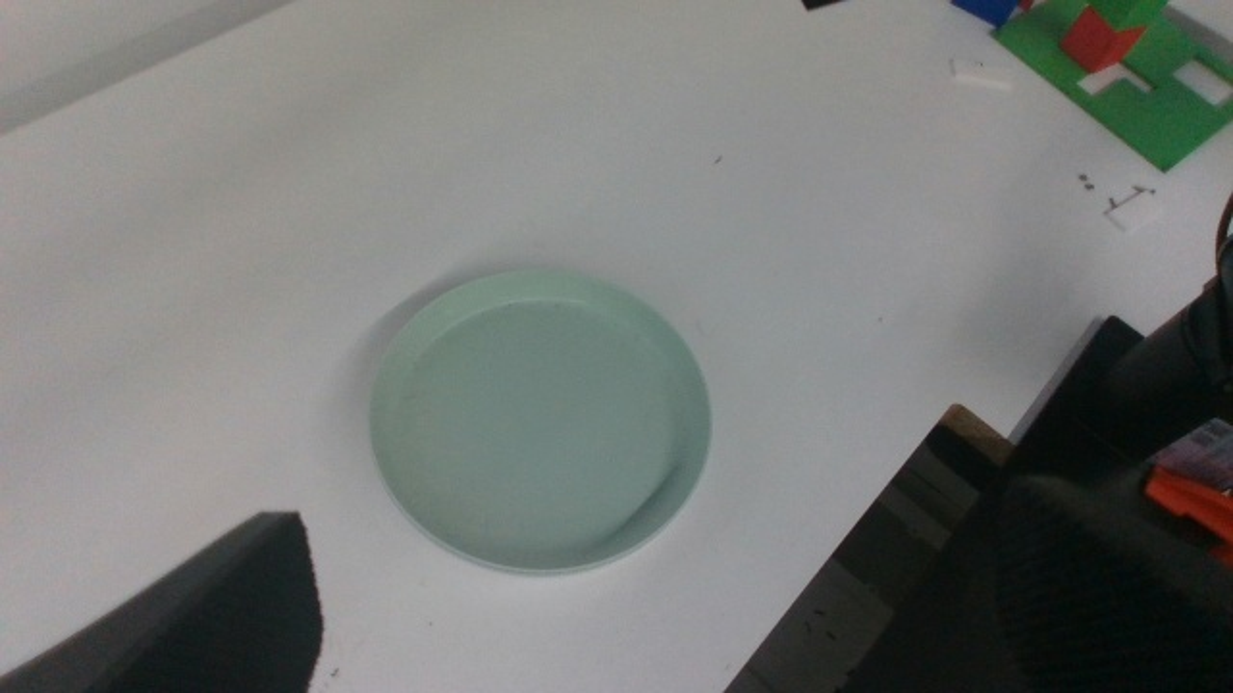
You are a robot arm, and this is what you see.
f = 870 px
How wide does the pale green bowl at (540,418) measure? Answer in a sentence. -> Width-wise, the pale green bowl at (540,418) comes in at 19.0 cm.
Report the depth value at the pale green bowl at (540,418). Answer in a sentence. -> Relative to the camera, the pale green bowl at (540,418) sits at a depth of 50.2 cm.
